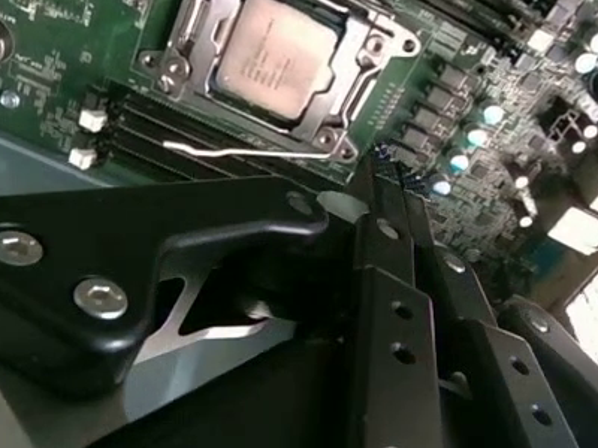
Prompt: The spot at (411, 206) — depth? I need it in inches. Use a full sentence.
Response: From the viewpoint of this photo, the spot at (411, 206) is 5.5 inches away.

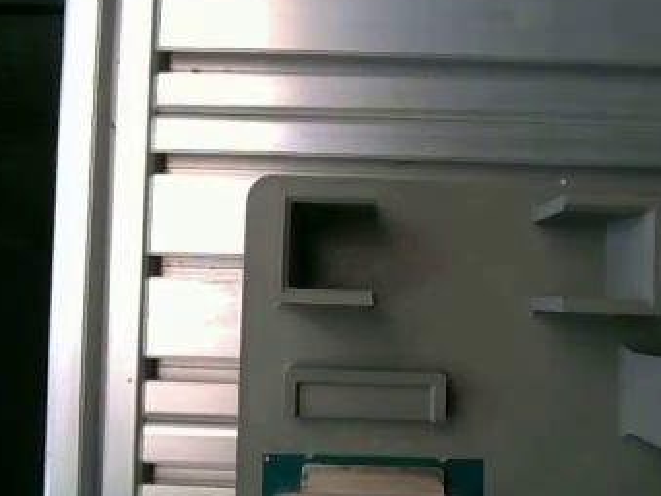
Prompt: The spot at (382, 183) — depth? I need it in inches. Use a full sentence.
Response: From the viewpoint of this photo, the spot at (382, 183) is 11.5 inches away.

